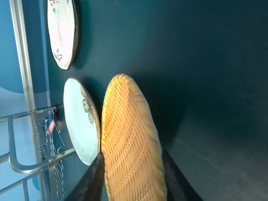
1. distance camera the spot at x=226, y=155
4.3 inches
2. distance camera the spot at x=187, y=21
4.2 inches
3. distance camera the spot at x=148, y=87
5.8 inches
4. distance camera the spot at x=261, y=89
3.4 inches
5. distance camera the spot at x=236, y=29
3.4 inches
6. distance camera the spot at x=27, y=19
15.2 inches
